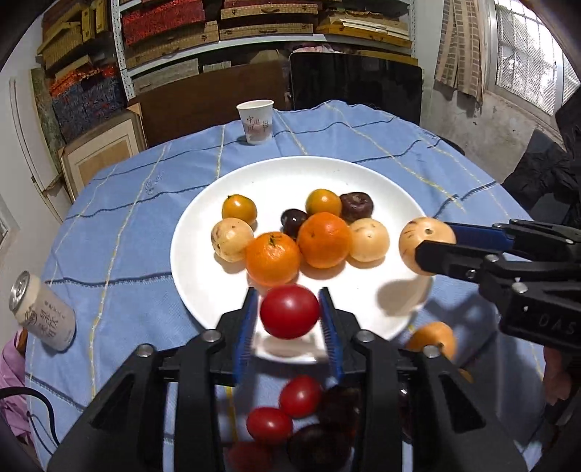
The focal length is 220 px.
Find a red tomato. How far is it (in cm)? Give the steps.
Pixel: (289, 312)
Edge pixels: (260, 319), (319, 304)
Apparent size = sqrt((319 - 260)^2 + (319 - 304)^2) = 61 px
Actual size ≈ 3.0 cm
Depth = focal length * actual size / apparent size = 220 * 3.0 / 61 = 10.8 cm
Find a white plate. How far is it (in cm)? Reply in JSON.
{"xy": [298, 170], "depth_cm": 29.1}
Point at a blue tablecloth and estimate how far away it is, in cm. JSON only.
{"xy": [145, 224], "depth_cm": 27.2}
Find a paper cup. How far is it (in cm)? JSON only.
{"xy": [255, 121], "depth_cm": 38.1}
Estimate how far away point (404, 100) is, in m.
1.196
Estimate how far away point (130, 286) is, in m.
0.203
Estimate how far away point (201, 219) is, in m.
0.230
